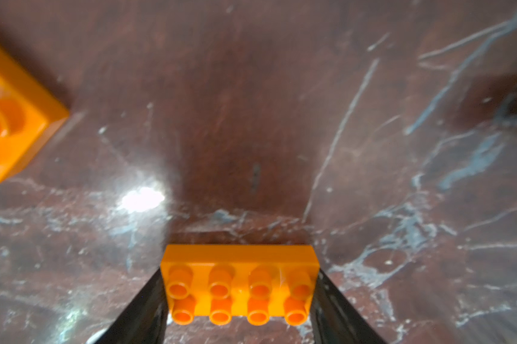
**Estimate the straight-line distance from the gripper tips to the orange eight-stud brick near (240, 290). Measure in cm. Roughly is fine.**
1 cm.

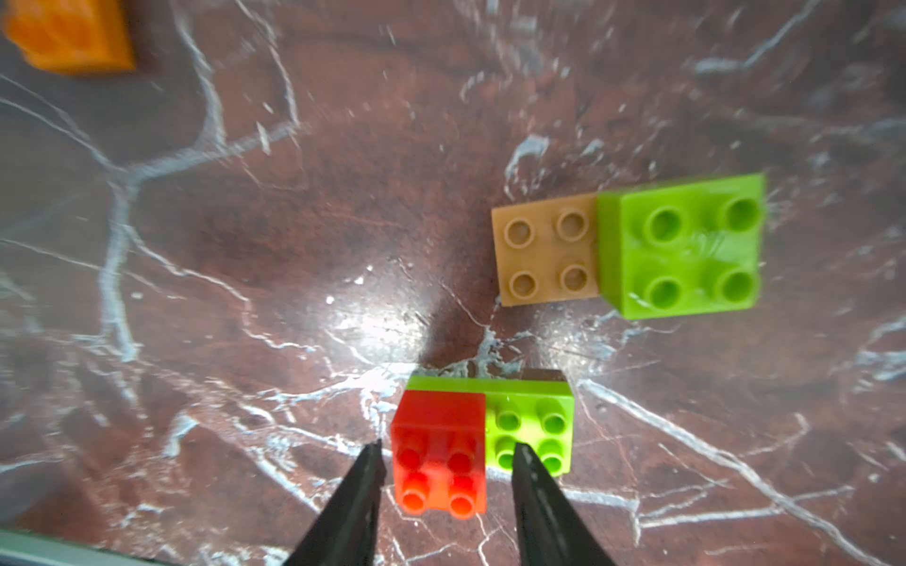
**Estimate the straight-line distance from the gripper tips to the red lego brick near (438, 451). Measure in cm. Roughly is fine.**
1 cm.

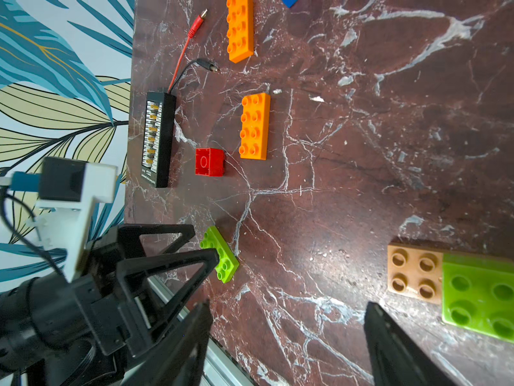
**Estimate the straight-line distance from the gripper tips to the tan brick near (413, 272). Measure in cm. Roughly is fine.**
10 cm.

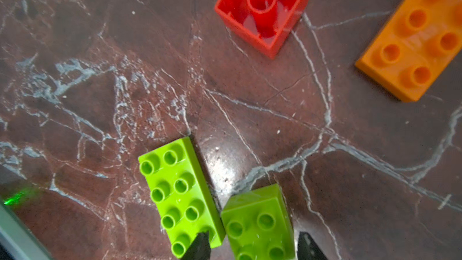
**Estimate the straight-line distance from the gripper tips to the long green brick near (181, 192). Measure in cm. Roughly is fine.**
5 cm.

